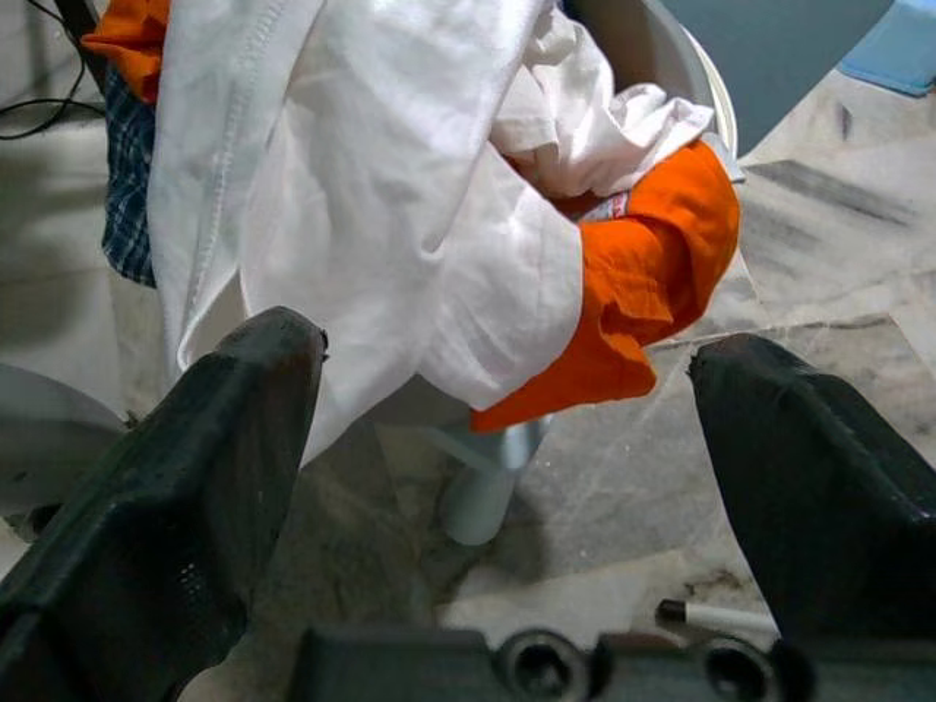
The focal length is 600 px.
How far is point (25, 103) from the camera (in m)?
1.001
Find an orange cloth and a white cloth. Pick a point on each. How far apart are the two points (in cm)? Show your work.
Orange cloth: at (654, 262), depth ~ 28.2 cm
White cloth: at (329, 182), depth ~ 24.1 cm
Offset in the image plane ~ 14.7 cm
Depth offset = 28.2 - 24.1 = 4.1 cm
Distance = sqrt(offset in the image plane**2 + depth offset**2) = sqrt(14.7**2 + 4.1**2) = 15.3 cm
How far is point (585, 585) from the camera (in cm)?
76.8
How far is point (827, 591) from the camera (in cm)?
6.9
